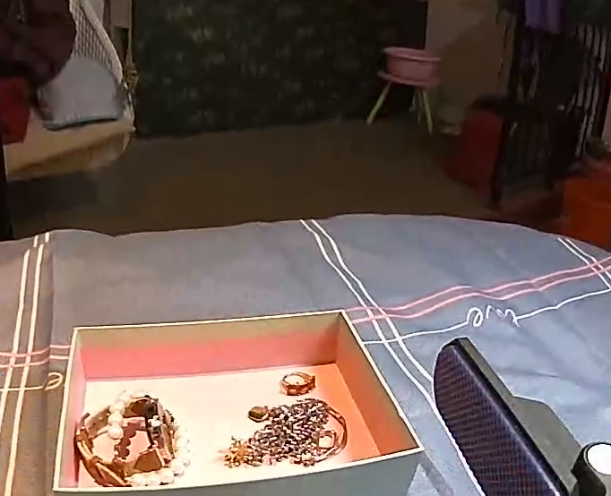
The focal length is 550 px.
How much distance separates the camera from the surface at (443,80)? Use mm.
Close to 3282 mm.

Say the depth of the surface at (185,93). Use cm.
About 253 cm.

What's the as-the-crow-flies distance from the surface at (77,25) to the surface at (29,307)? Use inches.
Roughly 64 in in a straight line.

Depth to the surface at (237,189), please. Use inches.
Maybe 83 in.

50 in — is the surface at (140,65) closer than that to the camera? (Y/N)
N

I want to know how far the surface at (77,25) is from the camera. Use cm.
Approximately 172 cm.

